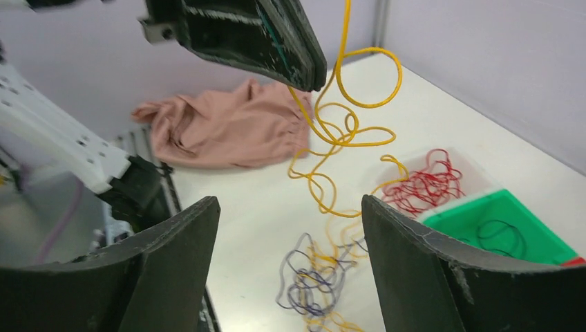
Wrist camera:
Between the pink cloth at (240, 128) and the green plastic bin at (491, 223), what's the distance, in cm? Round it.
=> ~50 cm.
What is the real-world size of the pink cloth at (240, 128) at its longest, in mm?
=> ~346 mm.
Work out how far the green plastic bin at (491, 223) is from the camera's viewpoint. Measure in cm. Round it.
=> ~48 cm.
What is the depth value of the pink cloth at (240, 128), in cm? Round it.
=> ~66 cm.
